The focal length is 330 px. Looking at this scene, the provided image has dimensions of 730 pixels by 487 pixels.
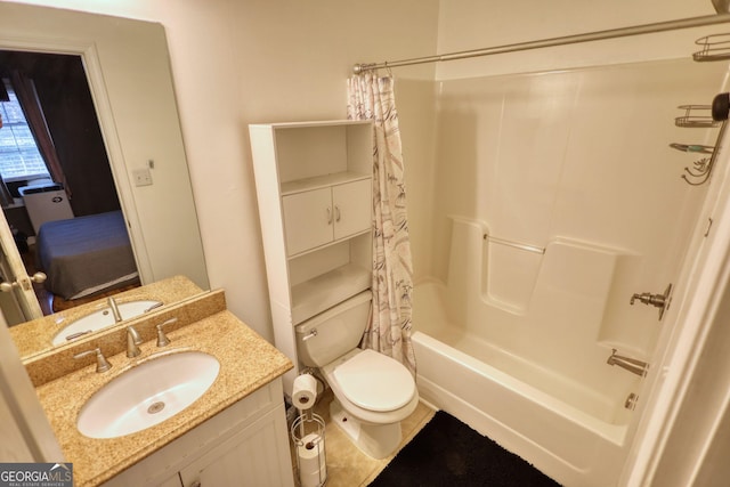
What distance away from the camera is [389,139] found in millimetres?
1717

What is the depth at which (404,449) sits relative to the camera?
176 centimetres

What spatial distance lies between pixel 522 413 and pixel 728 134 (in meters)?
1.36

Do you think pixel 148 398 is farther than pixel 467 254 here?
No

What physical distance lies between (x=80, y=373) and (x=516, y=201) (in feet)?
7.50

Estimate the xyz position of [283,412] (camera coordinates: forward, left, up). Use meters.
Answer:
(1.26, 0.31, -0.64)

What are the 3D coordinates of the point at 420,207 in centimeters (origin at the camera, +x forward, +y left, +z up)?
(247, -41, 27)

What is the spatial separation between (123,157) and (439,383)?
6.15 feet

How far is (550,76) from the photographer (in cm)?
182

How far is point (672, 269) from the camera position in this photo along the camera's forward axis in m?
1.66

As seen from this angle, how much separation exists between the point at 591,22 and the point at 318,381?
2407mm

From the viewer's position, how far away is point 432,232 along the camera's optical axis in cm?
262

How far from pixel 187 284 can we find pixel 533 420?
1702 mm

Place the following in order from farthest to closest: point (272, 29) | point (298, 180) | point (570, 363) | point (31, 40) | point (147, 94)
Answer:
point (570, 363) > point (298, 180) > point (272, 29) > point (147, 94) > point (31, 40)

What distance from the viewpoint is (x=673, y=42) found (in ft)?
4.86

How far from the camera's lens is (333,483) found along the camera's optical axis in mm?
1608

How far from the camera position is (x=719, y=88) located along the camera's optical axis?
4.58ft

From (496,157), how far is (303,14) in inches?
54.3

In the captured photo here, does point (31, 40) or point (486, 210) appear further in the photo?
point (486, 210)

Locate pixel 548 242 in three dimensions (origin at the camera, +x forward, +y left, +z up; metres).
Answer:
(2.02, -1.11, 0.01)

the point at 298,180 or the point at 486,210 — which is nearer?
the point at 298,180

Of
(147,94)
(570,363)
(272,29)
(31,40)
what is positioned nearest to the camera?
(31,40)

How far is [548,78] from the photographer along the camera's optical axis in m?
1.82
